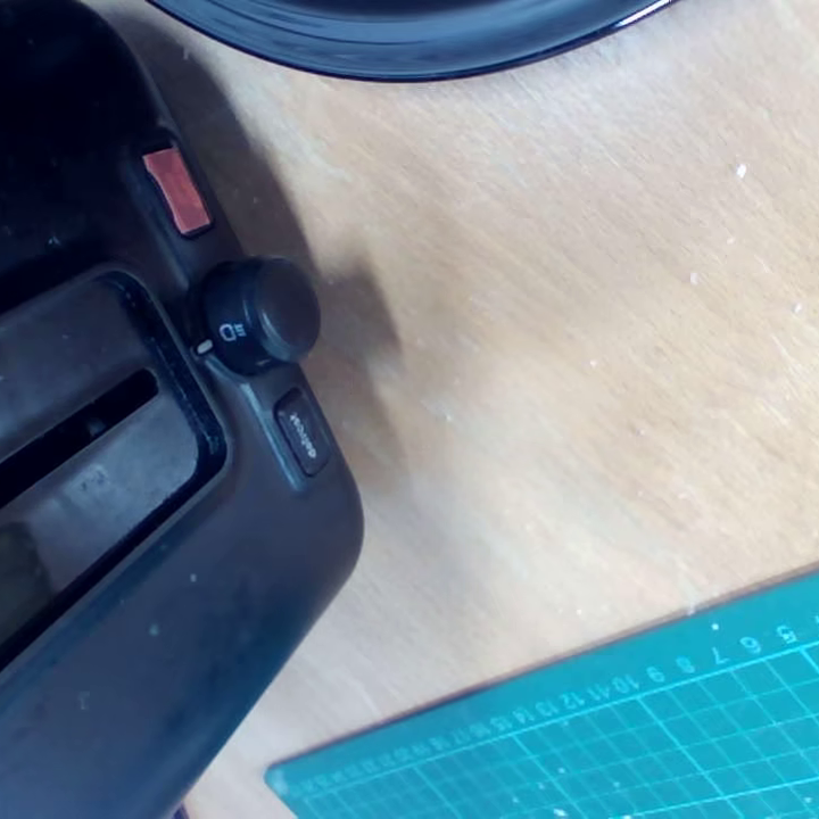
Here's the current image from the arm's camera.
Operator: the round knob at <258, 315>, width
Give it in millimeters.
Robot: 37
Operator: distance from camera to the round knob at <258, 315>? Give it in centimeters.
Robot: 25.1
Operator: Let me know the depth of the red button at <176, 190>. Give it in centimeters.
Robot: 26.0
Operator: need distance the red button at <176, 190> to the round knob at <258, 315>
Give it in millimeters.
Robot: 48
